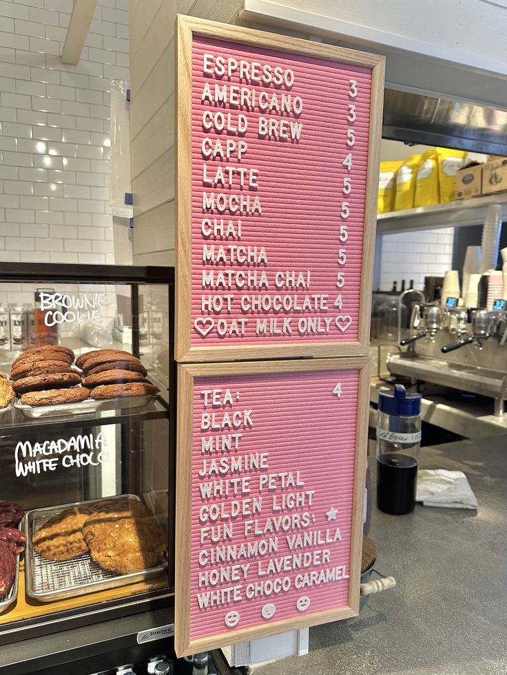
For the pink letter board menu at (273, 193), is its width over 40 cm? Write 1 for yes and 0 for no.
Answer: 0
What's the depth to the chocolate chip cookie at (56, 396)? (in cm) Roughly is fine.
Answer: 112 cm.
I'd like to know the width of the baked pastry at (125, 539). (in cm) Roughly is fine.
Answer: 12 cm.
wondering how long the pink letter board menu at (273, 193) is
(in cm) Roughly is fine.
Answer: 46 cm.
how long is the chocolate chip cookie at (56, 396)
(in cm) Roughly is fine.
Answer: 11 cm.
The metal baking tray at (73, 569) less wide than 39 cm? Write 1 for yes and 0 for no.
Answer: 1
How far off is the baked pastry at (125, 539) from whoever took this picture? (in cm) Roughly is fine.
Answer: 119 cm.
